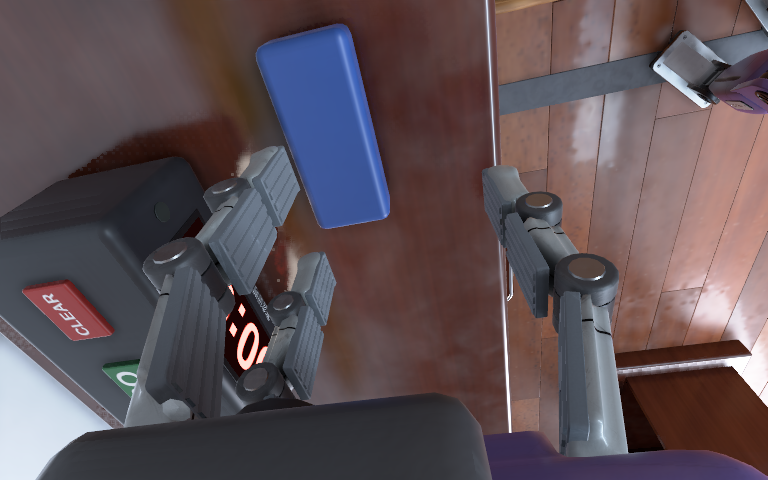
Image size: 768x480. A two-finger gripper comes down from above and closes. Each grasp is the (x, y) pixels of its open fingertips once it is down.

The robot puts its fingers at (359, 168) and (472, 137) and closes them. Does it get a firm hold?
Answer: No

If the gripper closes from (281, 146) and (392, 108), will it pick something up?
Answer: Yes

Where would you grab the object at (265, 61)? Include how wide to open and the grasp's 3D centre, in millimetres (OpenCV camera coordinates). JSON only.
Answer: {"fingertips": [[280, 140], [392, 117]], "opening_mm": 70, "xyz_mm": [-29, -67, 230]}

